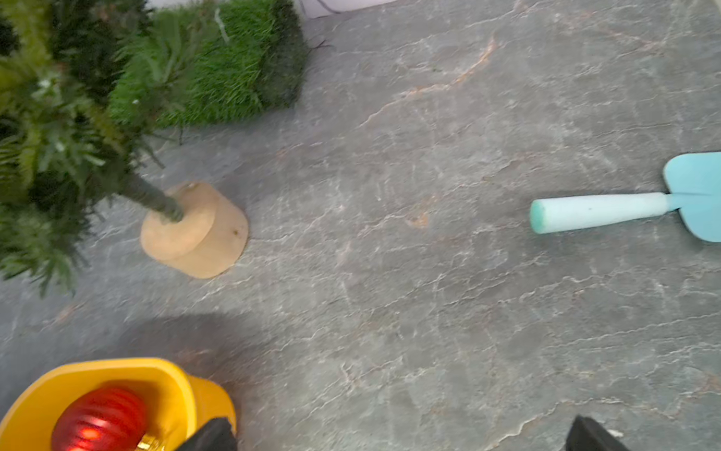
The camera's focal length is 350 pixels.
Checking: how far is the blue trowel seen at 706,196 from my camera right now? 24.4cm.
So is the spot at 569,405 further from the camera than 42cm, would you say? No.
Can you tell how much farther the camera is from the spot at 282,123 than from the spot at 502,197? 11.8cm.
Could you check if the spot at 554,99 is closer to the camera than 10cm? No.
